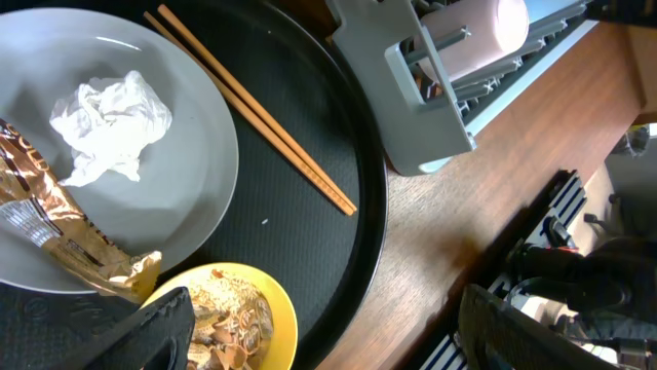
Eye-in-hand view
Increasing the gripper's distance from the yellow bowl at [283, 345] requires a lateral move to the right.
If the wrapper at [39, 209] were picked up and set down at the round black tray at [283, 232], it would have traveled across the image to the right.
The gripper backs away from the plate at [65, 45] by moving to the right.
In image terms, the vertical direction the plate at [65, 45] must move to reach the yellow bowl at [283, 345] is down.
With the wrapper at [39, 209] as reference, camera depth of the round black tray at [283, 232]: farther.
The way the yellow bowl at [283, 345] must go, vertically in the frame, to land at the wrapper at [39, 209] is up.
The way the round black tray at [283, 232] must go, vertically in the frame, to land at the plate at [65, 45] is up.
